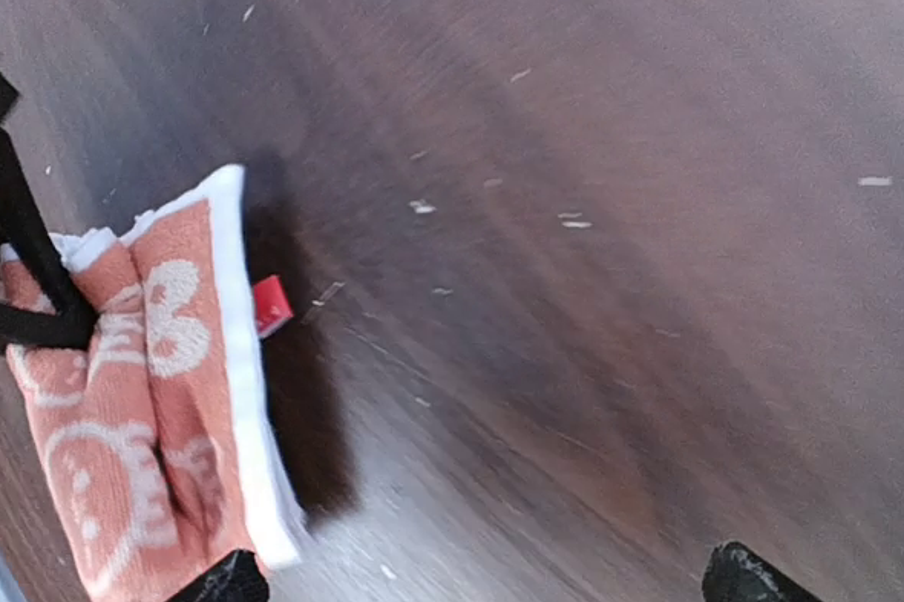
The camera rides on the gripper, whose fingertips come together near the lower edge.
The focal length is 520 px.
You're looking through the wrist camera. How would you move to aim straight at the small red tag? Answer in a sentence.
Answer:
Move 0.069 m left and 0.024 m up.
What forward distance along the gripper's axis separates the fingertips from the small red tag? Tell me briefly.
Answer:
Around 0.083 m to go.
